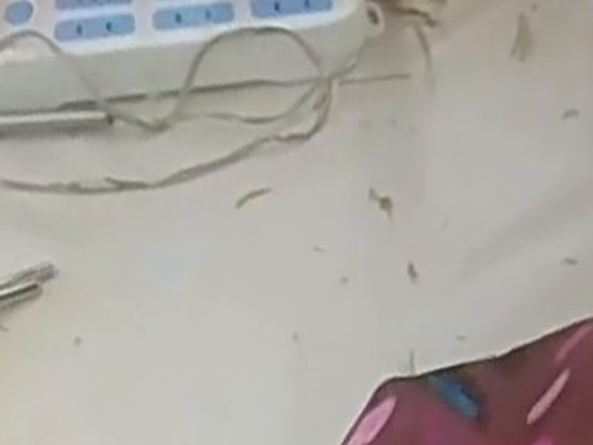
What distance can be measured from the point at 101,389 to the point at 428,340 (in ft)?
0.370

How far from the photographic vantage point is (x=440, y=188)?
1.478 ft

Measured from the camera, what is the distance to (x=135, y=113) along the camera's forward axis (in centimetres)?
48.3

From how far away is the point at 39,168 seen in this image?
0.468 m

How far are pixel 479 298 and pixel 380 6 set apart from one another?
192 millimetres

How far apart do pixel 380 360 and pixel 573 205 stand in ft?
0.319

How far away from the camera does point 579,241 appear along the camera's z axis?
0.421m

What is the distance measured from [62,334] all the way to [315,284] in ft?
0.302

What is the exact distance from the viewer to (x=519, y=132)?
48.1 cm

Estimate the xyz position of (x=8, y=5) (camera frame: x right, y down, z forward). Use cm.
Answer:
(-13.0, -9.7, 51.8)

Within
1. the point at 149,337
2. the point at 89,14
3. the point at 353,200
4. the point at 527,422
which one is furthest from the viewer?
the point at 89,14

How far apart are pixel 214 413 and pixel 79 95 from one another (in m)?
0.169

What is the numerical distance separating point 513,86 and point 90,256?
199 millimetres

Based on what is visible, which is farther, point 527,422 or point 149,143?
point 149,143

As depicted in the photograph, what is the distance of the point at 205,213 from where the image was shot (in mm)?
448

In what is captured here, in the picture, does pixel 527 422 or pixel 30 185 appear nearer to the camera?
pixel 527 422

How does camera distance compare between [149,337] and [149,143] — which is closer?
[149,337]

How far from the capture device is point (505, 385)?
338 millimetres

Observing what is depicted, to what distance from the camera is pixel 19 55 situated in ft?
1.587

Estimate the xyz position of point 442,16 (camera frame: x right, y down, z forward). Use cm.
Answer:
(6.5, -9.3, 53.6)

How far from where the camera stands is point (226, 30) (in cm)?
49.4

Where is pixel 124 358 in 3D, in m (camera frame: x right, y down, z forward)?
(-0.060, 0.047, 0.396)

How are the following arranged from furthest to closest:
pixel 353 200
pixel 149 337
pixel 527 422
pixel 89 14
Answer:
pixel 89 14 → pixel 353 200 → pixel 149 337 → pixel 527 422
